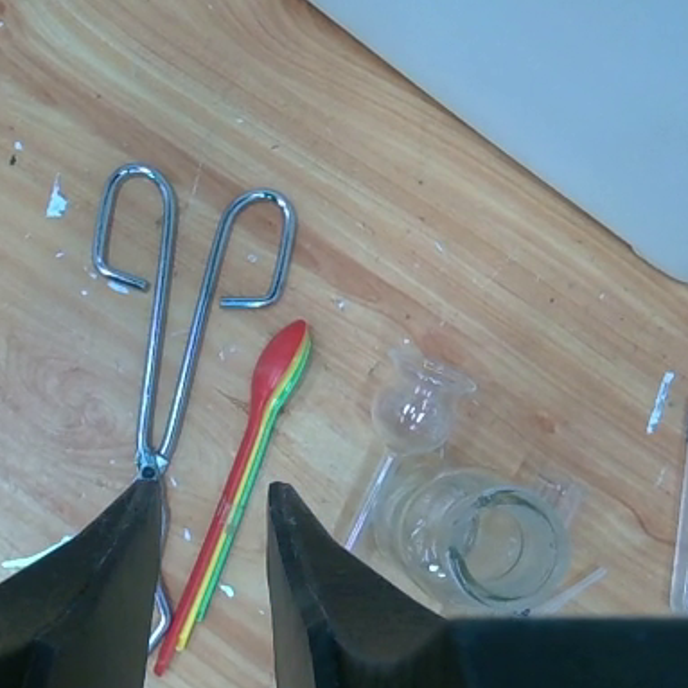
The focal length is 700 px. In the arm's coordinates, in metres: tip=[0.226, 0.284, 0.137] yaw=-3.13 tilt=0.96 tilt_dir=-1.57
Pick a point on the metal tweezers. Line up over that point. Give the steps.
Metal tweezers: at (153, 457)
Spot straight below the gripper: (218, 487)
Gap right in the image ≈ -0.026 m
Gap up in the image ≈ 0.011 m
Image right, in the arm's axes = (cos(yaw), sin(yaw)) = (cos(-3.13), sin(-3.13)) = (-1.000, -0.012)
Image up, in the arm's axes = (-sin(yaw), cos(yaw)) = (0.012, -1.000)
Move = gap right · image right + gap up · image up = -0.026 · (-1.000, -0.012) + 0.011 · (0.012, -1.000) = (0.026, -0.011) m
New position = tip + move = (0.226, 0.284) + (0.026, -0.011) = (0.252, 0.273) m
Length of the move = √(0.026² + (-0.011)²) = 0.028 m
Lined up already (within 0.02 m)? 0.028 ≥ 0.02, so no
